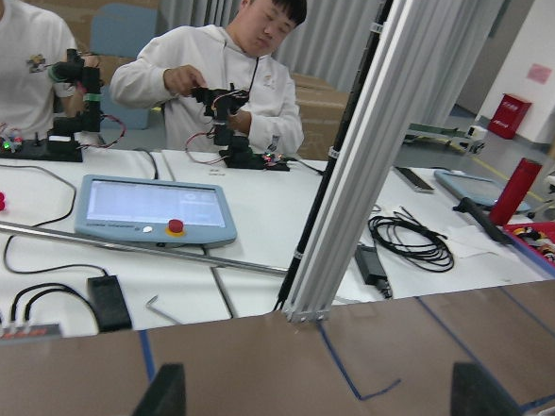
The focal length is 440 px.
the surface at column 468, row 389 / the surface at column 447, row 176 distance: 1.5 m
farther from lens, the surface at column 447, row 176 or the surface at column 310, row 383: the surface at column 447, row 176
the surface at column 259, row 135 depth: 1.5 m
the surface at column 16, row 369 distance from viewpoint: 0.5 m
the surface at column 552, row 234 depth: 1.3 m
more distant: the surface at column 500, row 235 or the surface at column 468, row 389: the surface at column 500, row 235
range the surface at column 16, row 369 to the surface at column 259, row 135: 1.1 m
